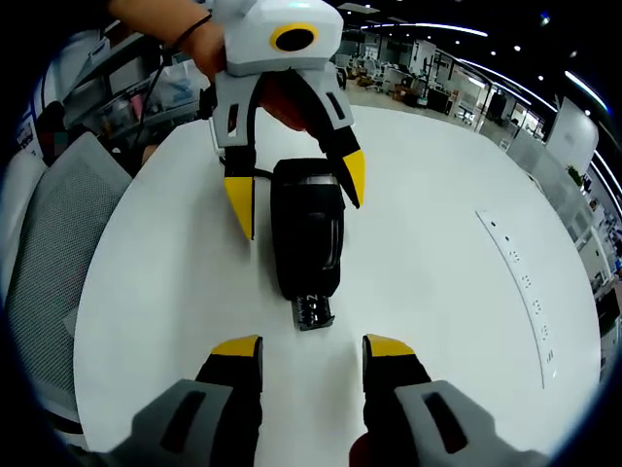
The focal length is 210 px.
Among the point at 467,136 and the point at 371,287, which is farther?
the point at 467,136

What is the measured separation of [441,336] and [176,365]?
0.739 feet

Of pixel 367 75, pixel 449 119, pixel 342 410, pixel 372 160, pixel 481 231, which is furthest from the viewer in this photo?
pixel 367 75

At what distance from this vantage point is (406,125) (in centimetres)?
43.2

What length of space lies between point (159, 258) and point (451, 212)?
0.365 meters

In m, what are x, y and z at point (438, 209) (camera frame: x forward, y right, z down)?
(0.238, 0.166, -0.041)

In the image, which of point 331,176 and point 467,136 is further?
point 467,136

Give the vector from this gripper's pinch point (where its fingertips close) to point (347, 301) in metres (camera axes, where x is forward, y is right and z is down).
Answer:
(0.036, 0.023, -0.012)

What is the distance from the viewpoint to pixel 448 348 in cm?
13.4

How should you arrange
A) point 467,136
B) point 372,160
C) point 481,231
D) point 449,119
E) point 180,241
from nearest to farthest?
point 180,241 < point 481,231 < point 372,160 < point 467,136 < point 449,119

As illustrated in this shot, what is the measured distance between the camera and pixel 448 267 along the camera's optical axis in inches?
7.29

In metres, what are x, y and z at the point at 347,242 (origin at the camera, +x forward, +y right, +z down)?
(0.197, 0.031, 0.002)

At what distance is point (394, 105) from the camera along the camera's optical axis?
3.110 m

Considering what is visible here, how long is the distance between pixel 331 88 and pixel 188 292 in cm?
21.0

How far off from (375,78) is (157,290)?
5.439 metres

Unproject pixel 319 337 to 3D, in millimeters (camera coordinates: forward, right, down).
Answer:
(143, 3, 73)

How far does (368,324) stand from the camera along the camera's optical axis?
0.492ft

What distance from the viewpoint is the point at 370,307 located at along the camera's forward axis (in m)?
0.159

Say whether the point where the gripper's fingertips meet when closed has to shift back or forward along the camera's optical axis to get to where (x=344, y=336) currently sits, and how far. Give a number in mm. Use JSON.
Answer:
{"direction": "forward", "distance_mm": 19}

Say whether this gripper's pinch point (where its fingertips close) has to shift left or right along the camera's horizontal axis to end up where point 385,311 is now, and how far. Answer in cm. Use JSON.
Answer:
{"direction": "right", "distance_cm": 5.4}

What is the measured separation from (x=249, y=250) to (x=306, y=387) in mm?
129

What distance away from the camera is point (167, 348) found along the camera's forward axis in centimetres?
12.2

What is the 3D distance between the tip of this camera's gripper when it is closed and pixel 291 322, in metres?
0.032

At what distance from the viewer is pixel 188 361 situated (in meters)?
0.119

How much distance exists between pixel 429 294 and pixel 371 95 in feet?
15.052

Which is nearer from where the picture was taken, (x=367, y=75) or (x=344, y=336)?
(x=344, y=336)

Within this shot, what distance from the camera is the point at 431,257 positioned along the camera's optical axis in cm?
19.2
